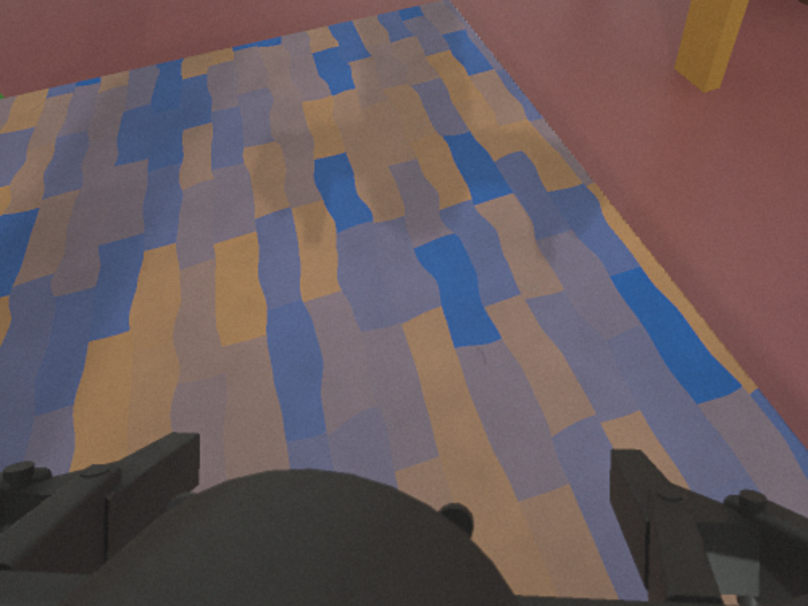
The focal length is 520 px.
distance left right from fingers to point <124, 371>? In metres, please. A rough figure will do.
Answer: left by 0.13 m
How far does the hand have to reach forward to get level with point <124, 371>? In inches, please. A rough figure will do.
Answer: about 3 in
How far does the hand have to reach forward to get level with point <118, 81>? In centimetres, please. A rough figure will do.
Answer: about 23 cm
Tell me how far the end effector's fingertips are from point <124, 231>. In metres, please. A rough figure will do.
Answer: about 0.22 m
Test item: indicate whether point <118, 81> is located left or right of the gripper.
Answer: left
